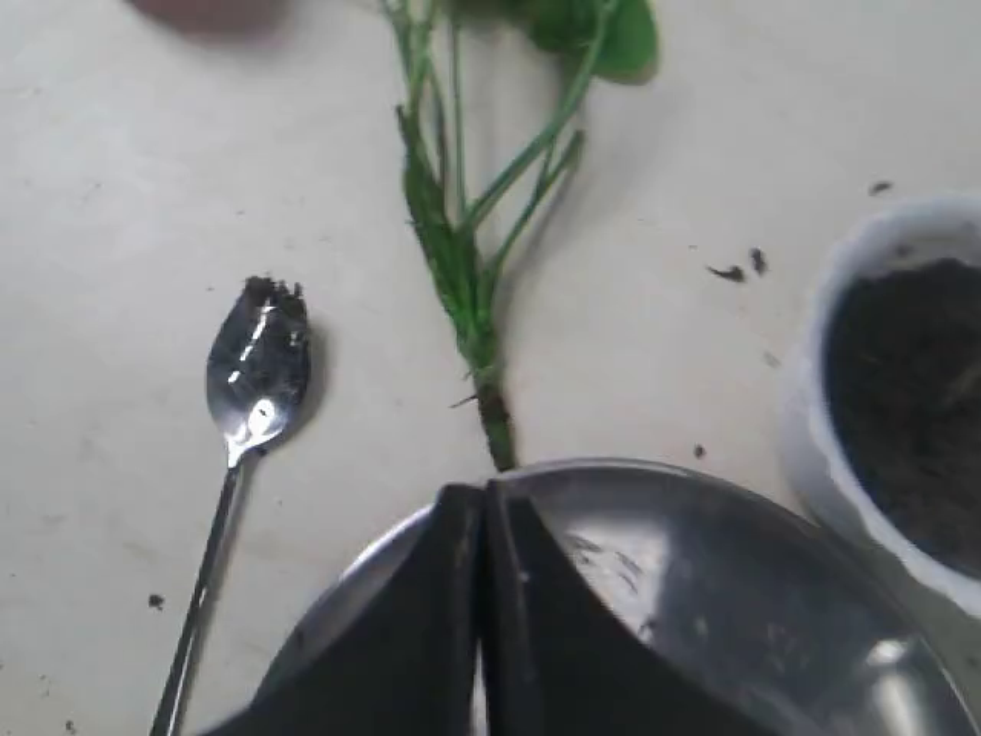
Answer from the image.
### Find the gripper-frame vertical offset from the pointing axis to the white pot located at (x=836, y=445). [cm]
down by 3.3 centimetres

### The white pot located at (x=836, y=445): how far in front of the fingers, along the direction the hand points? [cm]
about 8.8 centimetres

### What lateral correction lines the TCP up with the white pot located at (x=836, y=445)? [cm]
right by 10.0 centimetres

